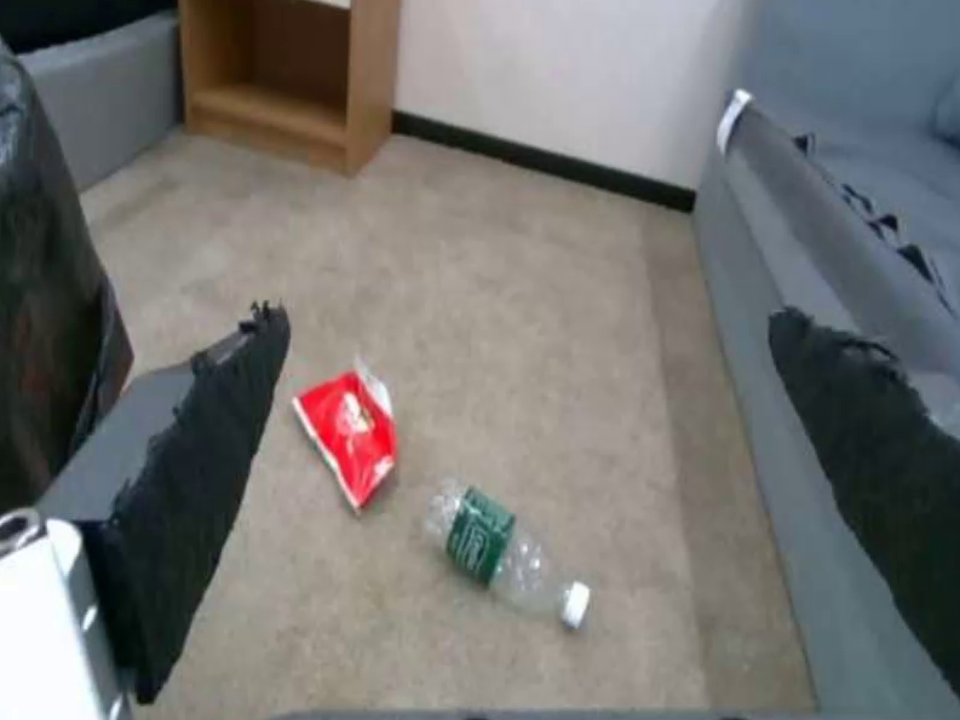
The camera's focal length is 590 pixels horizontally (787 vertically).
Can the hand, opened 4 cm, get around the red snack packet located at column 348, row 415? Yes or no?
No
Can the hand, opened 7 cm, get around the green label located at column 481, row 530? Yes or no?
Yes
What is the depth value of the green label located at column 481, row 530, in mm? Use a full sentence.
The depth of the green label located at column 481, row 530 is 591 mm.
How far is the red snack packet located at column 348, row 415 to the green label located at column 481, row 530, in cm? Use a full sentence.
A string stretched from the red snack packet located at column 348, row 415 to the green label located at column 481, row 530 would measure 20.6 cm.
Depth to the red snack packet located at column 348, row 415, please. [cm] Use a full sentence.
In this image, the depth of the red snack packet located at column 348, row 415 is roughly 70.0 cm.
